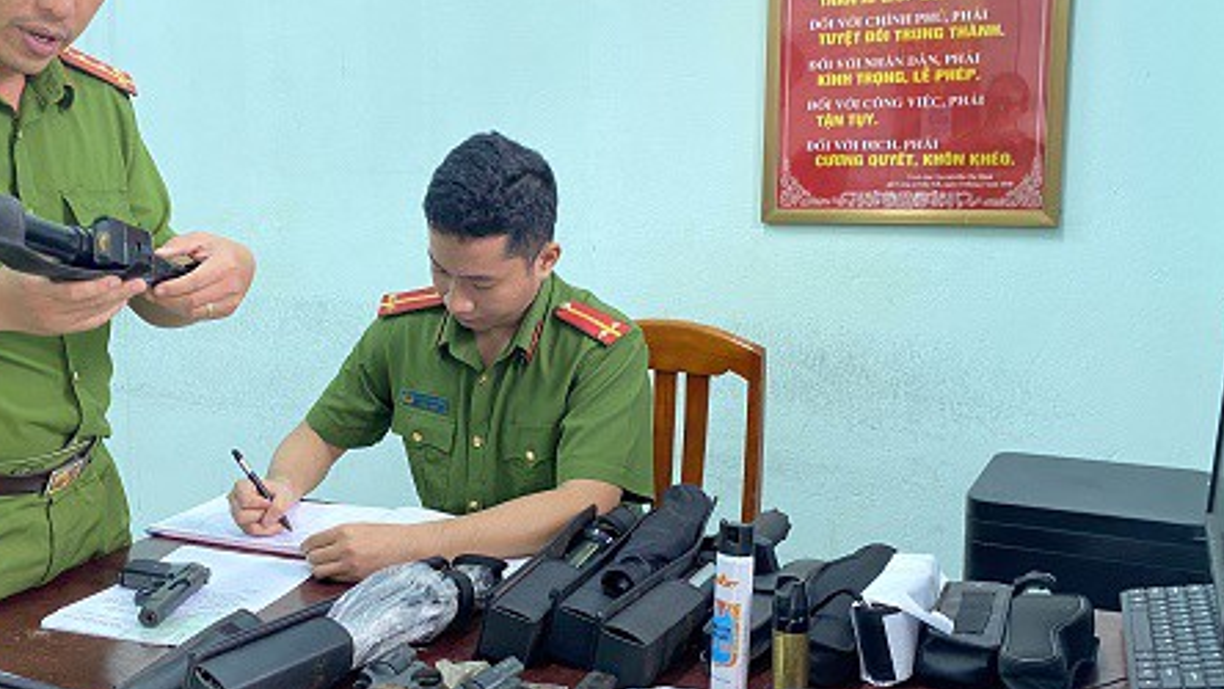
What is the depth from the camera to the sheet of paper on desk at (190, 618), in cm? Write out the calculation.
Edges: (41, 627), (308, 572)
Real span across the line of sight ≈ 31.3 cm
Apparent span = √((308 - 41)² + (627 - 572)²) = 273 px
Focal length ≈ 1300 px
Distance from the camera = focal length · real span / apparent span = 1300 · 31.3 / 273 = 149.0 cm
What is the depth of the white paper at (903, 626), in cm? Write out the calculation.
Edges: (899, 552), (899, 686)
Real span across the line of sight ≈ 13.0 cm
Apparent span = 686 - 552 = 134 px
Distance from the camera = focal length · real span / apparent span = 1300 · 13.0 / 134 = 126.1 cm
